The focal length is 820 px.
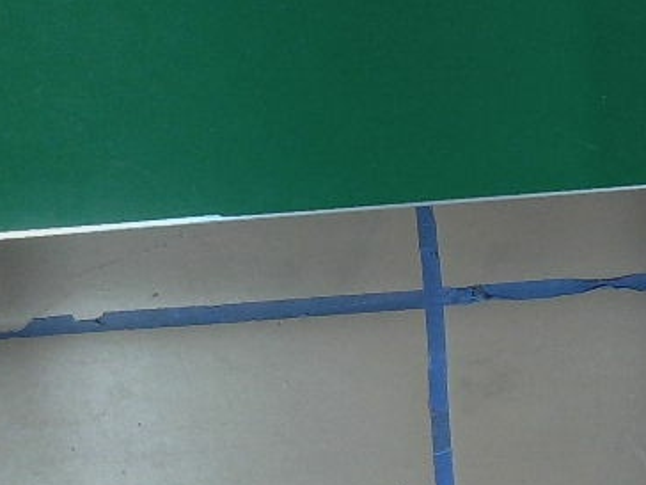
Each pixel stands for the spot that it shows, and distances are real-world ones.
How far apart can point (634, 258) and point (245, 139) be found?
215 mm

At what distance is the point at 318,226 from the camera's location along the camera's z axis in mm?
439

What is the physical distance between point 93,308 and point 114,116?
11.8 cm

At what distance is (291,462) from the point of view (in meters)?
0.441

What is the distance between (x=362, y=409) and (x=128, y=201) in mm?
164

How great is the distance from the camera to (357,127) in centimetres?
36.7

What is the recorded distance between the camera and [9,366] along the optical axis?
449mm

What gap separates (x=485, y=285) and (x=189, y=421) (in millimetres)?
175

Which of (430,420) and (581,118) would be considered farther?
(430,420)

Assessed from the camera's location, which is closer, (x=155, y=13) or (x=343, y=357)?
(x=155, y=13)

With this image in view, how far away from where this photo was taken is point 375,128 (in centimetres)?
36.7

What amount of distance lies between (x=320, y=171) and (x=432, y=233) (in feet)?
0.307

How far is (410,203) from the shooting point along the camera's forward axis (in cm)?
36.6

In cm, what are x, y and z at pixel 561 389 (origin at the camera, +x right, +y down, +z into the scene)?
(12.9, 8.0, 43.3)

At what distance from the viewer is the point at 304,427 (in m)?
0.441

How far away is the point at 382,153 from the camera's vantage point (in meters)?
0.366

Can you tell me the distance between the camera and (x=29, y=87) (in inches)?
14.86

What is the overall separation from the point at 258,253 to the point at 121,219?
3.45 inches

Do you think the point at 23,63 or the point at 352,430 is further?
the point at 352,430

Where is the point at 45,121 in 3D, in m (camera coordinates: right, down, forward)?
(-0.119, -0.051, 0.377)

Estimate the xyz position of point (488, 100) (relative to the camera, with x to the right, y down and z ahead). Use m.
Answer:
(0.073, -0.062, 0.363)
